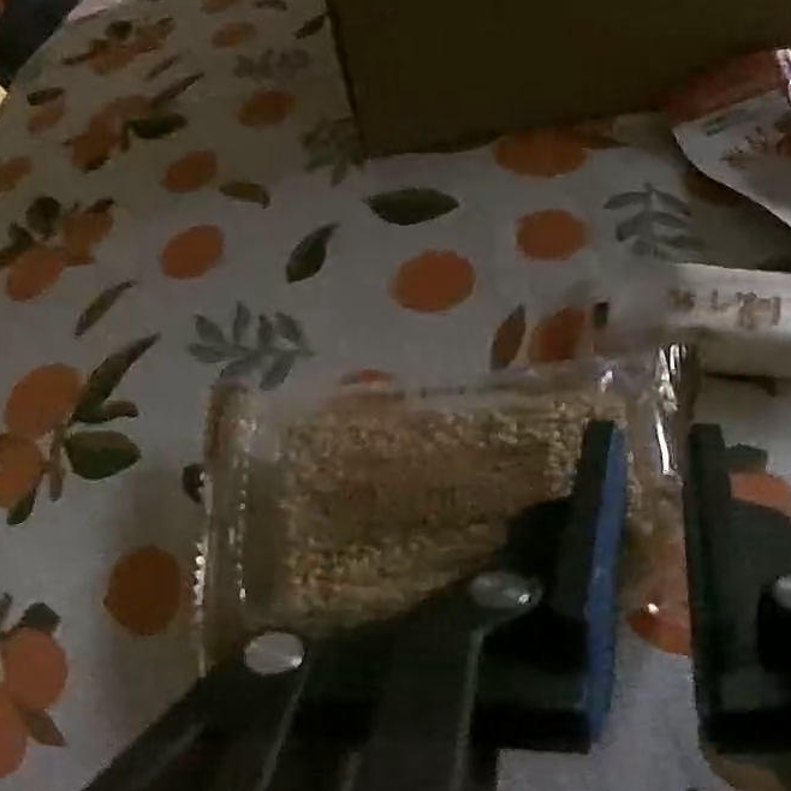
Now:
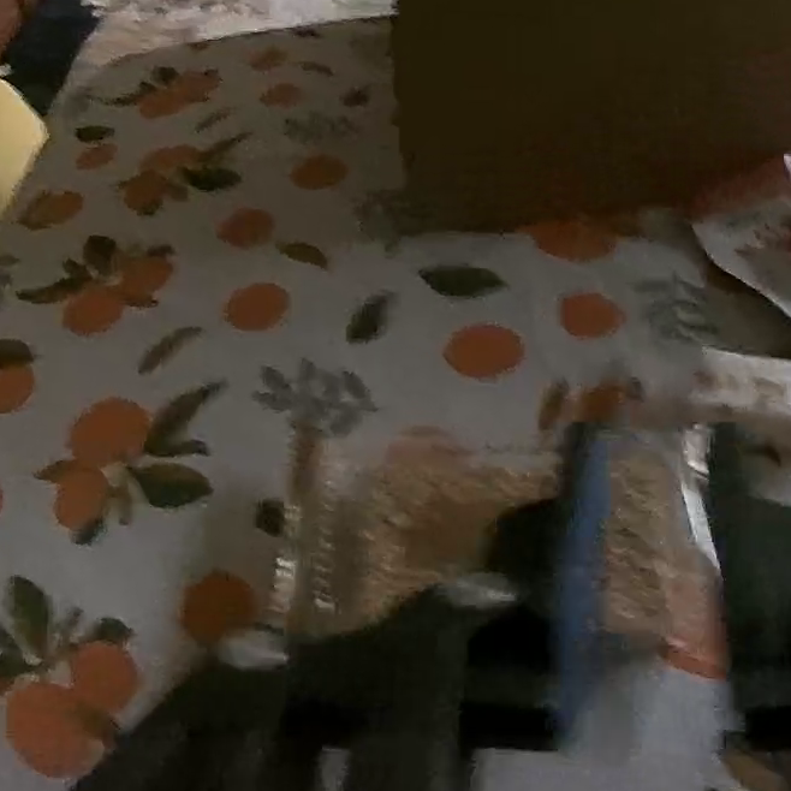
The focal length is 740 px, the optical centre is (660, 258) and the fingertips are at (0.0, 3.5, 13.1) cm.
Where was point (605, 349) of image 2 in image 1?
[570, 271]
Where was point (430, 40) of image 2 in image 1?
out of view
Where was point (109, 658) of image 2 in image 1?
[39, 647]
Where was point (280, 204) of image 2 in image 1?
[225, 144]
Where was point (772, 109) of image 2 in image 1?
[759, 4]
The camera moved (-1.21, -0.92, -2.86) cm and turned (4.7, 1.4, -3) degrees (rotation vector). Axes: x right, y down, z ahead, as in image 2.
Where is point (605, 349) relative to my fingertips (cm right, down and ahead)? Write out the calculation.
Match in image 1: (570, 271)
Lens distortion: small
Without the rotation = (570, 271) rotated by (-4.7, -1.4, 3) degrees = (549, 327)
Parallax in x = 549 - 605 = -56 px
Pixels from centre = 549 - 660 = -111 px
Depth = (focal length * move right - pixels from centre * move ahead) / parallax = (740 * (-1.21) - (-111) * (-2.86)) / (-56) = (-895.4 - 317.46) / (-56) = -1212.86 / (-56) = 21.7 cm
Right of the camera = (x - centre x) * depth / focal length = (605 - 660) * 21.7 / 740 = -1.6 cm
Down from the camera = (y - centre y) * depth / focal length = (349 - 258) * 21.7 / 740 = 2.7 cm
From the fingertips = (right, down, depth) - fingertips = (-1.6, 2.7, 21.7) - (0.0, 3.5, 13.1) = (-1.6, -0.8, 8.6) cm
Would the fingertips close on that exact spot? no
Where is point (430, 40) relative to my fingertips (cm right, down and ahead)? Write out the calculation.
Match in image 1: out of view, so can't triangulate
Estimated depth: about 19.4 cm
Right of the camera: about -6.4 cm
Down from the camera: about -6.1 cm
From the fingertips = (right, down, depth) - fingertips = (-6.4, -6.1, 19.4) - (0.0, 3.5, 13.1) = (-6.4, -9.6, 6.3) cm
Would the fingertips close on that exact spot? no
